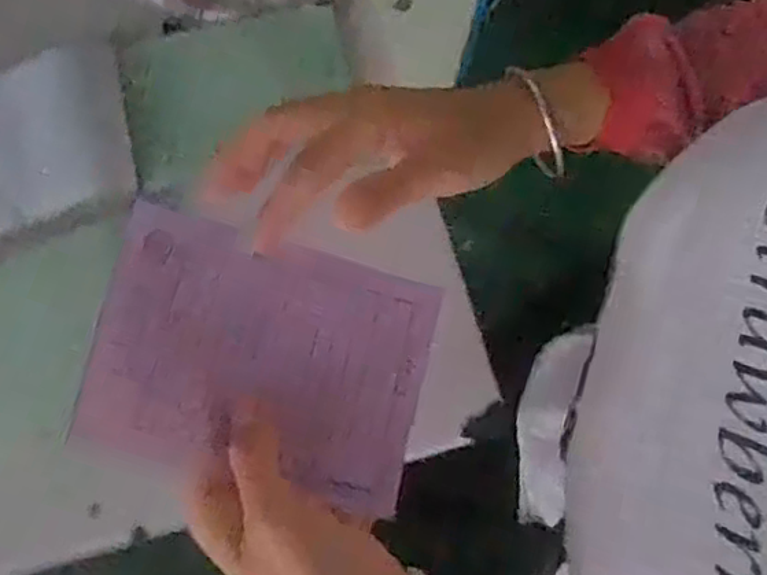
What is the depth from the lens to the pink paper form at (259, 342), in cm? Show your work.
Edges: (99, 317), (417, 404)
Actual size across the view ≈ 14.5 cm
Size in the image = sqrt((417 - 99)^2 + (404 - 317)^2) = 330 px
Focal length ≈ 800 px
Distance from the camera = focal length * actual size / size in the image = 800 * 14.5 / 330 = 35.2 cm
